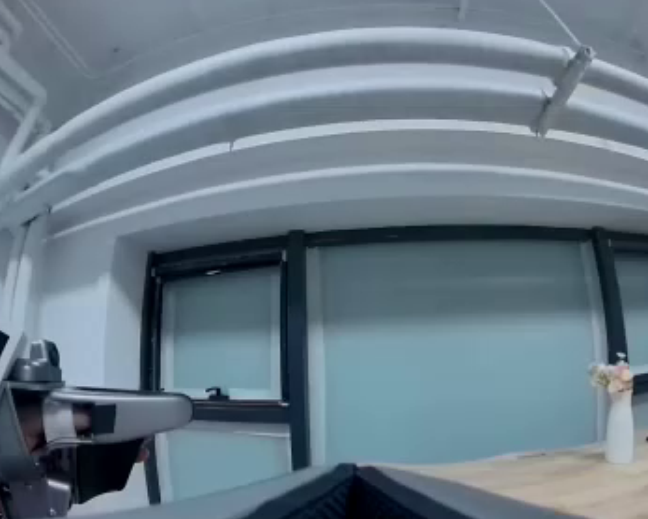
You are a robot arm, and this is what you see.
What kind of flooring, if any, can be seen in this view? No floor is visible in this view.
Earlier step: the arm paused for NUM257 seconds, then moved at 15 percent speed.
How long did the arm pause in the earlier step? NUM257 seconds
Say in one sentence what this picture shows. It shows a room with dark-framed, frosted-looking windows, white pipes overhead, a wooden tabletop with a white vase of flowers, and part of a robotic device at the left.
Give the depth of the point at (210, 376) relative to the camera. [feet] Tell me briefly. 5ft from the camera.
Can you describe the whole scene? The camera looks up at a wall of dark-framed windows with pale blue-green panes, beneath large white pipes running along the ceiling. A white vase holding pale pink and cream flowers stands on a light wooden surface at the right. Grey and black mechanical equipment is at the left, and a dark object sits at the bottom edge.
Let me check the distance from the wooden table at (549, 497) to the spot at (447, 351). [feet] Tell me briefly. approx 3ft
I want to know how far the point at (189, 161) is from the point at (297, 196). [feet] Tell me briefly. It comes to 2ft.
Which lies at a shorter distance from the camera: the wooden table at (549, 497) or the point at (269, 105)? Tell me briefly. The wooden table at (549, 497), it seems.
